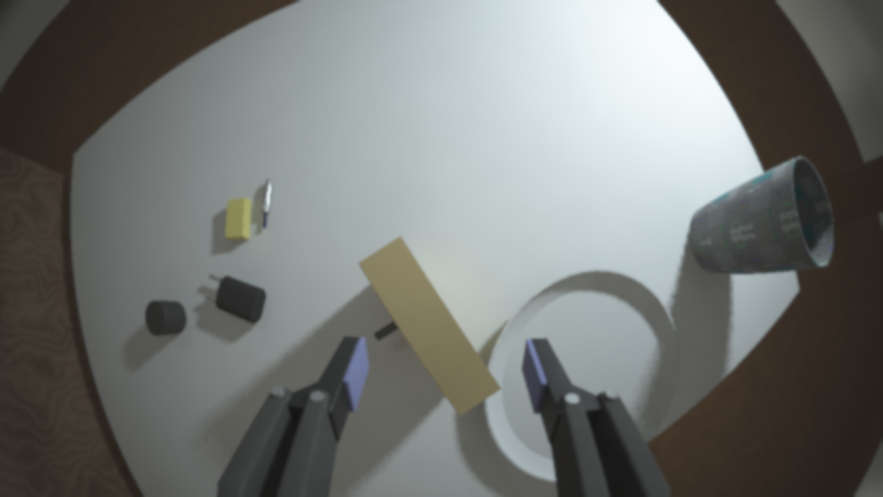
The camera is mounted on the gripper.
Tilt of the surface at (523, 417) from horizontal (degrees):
0 deg
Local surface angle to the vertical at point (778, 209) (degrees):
0 deg
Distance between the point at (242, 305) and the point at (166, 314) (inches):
3.3 inches
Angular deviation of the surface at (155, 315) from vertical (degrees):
90 deg
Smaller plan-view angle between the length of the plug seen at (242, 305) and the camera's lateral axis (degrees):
14 deg
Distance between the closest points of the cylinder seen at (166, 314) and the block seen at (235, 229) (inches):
3.5 inches
